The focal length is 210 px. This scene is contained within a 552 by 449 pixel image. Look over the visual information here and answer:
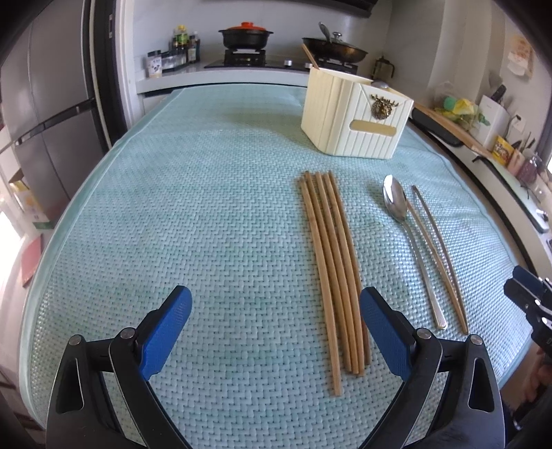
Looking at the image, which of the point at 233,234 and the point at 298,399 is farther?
the point at 233,234

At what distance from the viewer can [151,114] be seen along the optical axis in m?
0.403

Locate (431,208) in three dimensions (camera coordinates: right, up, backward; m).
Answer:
(0.242, 0.032, -0.261)

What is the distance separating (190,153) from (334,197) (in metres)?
0.211

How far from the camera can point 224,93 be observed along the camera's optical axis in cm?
51.8

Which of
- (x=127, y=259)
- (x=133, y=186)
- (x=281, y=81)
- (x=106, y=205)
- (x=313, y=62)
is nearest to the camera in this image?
(x=127, y=259)

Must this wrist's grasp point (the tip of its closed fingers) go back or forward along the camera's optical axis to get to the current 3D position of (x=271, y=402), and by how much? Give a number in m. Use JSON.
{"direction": "back", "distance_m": 0.027}

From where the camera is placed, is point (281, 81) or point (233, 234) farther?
point (281, 81)

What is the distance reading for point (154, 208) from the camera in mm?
206

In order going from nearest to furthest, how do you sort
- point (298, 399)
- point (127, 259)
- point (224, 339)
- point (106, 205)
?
point (298, 399) < point (224, 339) < point (127, 259) < point (106, 205)

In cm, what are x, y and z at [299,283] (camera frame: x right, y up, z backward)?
(2.1, -4.4, -16.7)

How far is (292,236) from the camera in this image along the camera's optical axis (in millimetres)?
199

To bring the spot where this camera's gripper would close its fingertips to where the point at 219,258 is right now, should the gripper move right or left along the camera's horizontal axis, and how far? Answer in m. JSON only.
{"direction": "left", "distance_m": 0.046}

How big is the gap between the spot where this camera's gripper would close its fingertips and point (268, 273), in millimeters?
41

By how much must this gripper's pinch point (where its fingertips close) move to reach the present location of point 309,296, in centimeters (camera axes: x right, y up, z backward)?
(2.8, -1.8, -3.0)

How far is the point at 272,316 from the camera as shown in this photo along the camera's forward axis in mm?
147

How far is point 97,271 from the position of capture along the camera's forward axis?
14.7 cm

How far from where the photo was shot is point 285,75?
589 millimetres

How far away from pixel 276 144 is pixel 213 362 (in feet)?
0.985

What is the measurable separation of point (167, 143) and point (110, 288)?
0.840 feet

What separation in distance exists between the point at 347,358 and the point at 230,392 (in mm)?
83

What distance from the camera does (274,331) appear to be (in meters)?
0.138

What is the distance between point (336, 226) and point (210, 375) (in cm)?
17.3

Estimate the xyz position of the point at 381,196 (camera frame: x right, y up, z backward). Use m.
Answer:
(0.142, 0.044, -0.257)

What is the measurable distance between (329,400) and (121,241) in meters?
0.226

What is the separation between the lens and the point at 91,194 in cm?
21.2

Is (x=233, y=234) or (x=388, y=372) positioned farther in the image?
(x=233, y=234)
